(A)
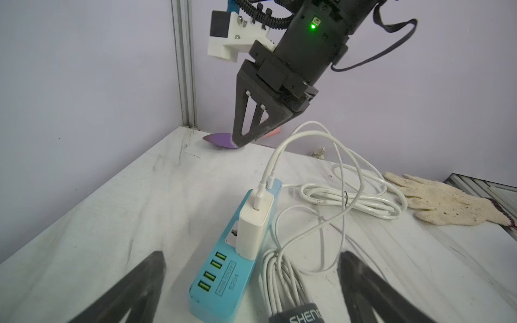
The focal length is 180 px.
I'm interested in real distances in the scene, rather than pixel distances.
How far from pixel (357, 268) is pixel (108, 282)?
254 mm
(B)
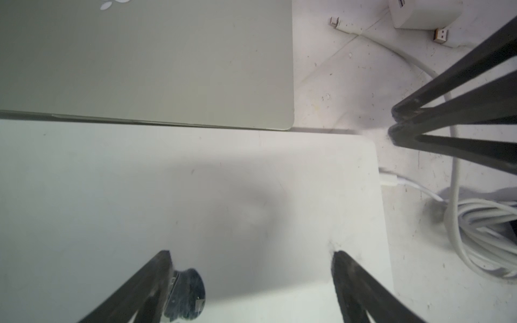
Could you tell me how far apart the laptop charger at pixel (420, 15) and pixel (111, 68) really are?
309 mm
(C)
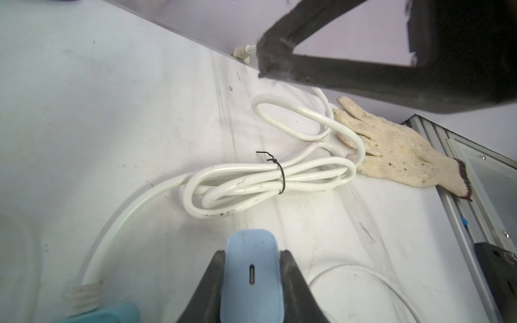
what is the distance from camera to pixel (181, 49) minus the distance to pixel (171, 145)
77 mm
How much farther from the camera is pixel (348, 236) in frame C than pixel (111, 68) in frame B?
38 mm
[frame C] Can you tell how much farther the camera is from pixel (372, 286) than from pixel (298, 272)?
87 mm
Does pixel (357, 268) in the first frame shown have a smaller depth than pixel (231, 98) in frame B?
yep
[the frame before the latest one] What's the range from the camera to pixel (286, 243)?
138 mm
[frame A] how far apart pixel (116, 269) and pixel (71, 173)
156 mm
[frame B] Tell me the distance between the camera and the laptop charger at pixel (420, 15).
197 mm
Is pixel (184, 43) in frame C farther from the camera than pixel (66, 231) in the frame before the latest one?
yep
